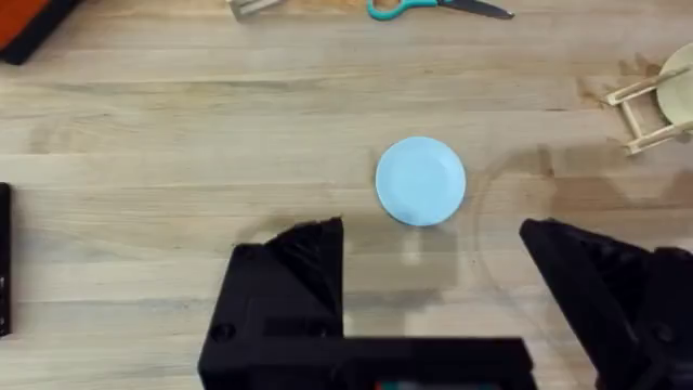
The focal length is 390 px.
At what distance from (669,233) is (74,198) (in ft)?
2.497

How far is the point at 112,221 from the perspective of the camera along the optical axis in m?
0.493

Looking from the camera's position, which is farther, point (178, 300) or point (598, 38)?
point (598, 38)

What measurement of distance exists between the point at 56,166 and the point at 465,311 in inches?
21.49

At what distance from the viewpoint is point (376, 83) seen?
1.712ft

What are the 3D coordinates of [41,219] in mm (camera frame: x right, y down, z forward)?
(-376, 25, 491)

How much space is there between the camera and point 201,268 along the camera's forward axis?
49.0cm

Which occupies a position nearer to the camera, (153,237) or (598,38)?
(153,237)

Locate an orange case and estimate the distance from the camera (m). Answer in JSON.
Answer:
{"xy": [24, 20], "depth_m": 0.484}

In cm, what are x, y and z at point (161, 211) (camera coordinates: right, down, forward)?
(-22.8, 1.6, 49.6)

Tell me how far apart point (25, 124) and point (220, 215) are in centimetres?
27.7

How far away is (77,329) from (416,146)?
0.475 m

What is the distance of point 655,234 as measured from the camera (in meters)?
0.508

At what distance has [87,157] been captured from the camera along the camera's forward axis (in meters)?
0.501

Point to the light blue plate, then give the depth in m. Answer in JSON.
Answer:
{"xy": [421, 180], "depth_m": 0.504}

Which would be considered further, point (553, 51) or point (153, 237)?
point (553, 51)

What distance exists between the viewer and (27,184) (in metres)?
0.495

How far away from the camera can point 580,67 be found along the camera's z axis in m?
0.531

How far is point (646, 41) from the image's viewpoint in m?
0.537
